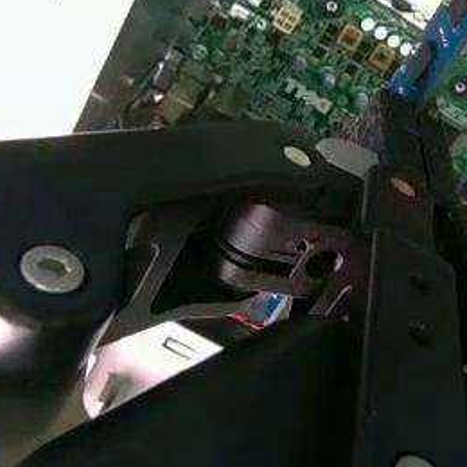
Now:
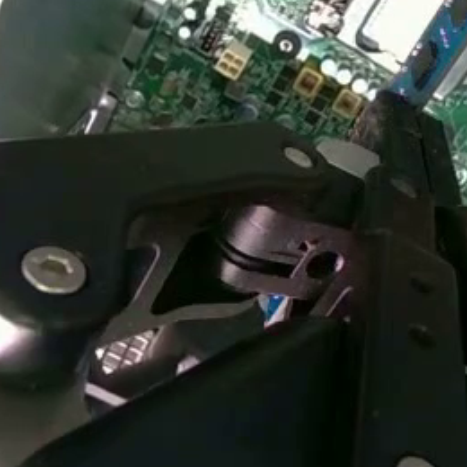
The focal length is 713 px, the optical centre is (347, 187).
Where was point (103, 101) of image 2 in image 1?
[169, 55]
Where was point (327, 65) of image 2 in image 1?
[367, 23]
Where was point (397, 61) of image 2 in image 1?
[426, 20]
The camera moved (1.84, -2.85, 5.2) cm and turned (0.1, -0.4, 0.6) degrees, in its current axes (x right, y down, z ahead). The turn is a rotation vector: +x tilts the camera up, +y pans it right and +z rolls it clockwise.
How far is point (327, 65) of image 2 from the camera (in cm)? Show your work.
In image 1: (367, 23)
Lens distortion: small
Without the rotation = (367, 23) rotated by (-0.1, 0.4, -0.6) degrees = (370, 24)
Parallax in x = 370 − 327 = 43 px
Pixels from centre = 370 − 347 = 23 px
Depth = (focal length × move right − pixels from centre × move ahead) / parallax = (713 × 1.84 − 23 × 5.2) / 43 = (1311.92 − 119.6) / 43 = 1192.32 / 43 = 27.7 cm
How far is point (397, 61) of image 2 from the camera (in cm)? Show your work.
In image 1: (426, 20)
Lens distortion: small
Without the rotation = (426, 20) rotated by (-0.1, 0.4, -0.6) degrees = (429, 20)
Parallax in y = 20 − 61 = -41 px
Pixels from centre = 20 − 187 = -167 px
Depth = (focal length × move down − pixels from centre × move ahead) / parallax = (713 × (-2.85) − (-167) × 5.2) / (-41) = (-2032.05 − (-868.4)) / (-41) = -1163.65 / (-41) = 28.4 cm
